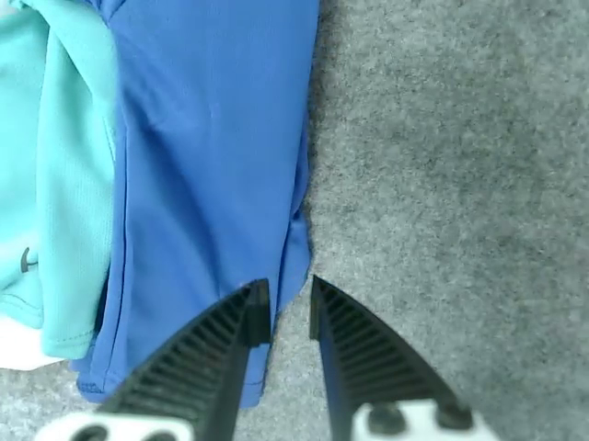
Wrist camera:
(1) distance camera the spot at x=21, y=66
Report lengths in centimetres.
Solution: 16.5 cm
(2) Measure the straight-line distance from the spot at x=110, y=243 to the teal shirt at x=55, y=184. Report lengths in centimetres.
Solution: 3.4 cm
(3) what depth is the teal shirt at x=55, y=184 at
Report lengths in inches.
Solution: 6.5 in
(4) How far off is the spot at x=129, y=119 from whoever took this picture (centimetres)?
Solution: 16.3 cm
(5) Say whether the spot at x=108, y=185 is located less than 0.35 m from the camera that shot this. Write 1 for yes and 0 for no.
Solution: 1
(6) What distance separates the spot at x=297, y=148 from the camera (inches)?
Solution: 7.8 in
